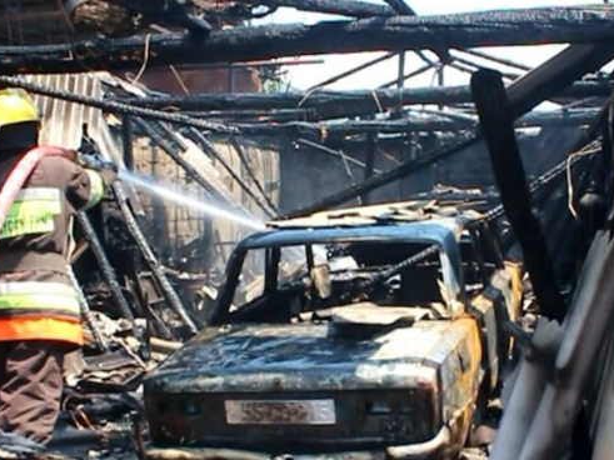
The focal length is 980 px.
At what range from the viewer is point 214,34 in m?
5.52

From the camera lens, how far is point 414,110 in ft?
42.8

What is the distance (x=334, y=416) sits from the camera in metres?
5.39

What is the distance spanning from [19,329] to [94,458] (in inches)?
71.9

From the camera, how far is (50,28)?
8520mm

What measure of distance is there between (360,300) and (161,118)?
2.58m

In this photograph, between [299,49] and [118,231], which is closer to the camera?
[299,49]

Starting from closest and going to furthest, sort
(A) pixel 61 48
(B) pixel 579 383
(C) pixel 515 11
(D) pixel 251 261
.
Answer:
(B) pixel 579 383 < (C) pixel 515 11 < (A) pixel 61 48 < (D) pixel 251 261

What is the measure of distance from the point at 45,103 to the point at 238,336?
16.7ft

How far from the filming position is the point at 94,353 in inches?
375

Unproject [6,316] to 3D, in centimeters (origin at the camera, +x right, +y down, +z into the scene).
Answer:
(-161, 47, 521)

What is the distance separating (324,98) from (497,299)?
9.76 ft

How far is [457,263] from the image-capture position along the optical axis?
6.53 meters

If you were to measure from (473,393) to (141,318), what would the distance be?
5.45m

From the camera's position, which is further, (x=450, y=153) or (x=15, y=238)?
(x=450, y=153)

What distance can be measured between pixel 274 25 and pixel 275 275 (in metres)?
2.38

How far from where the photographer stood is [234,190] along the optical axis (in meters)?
15.4

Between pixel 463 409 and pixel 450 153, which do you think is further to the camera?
pixel 450 153

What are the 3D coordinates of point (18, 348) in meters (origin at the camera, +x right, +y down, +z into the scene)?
(-1.55, 0.63, 5.19)

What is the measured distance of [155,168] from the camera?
13.6 meters

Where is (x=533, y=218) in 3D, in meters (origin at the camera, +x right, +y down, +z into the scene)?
(1.09, -0.06, 4.71)

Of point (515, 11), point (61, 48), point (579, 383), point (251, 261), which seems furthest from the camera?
point (251, 261)

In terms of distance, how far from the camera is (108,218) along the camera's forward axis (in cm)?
1104
